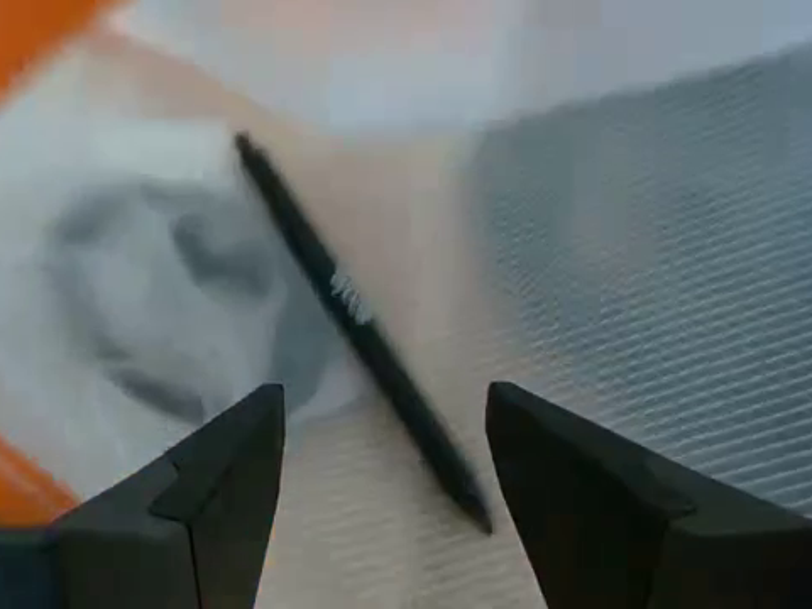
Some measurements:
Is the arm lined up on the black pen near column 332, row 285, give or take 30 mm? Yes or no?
Yes
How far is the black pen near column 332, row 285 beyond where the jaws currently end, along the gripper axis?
73 mm
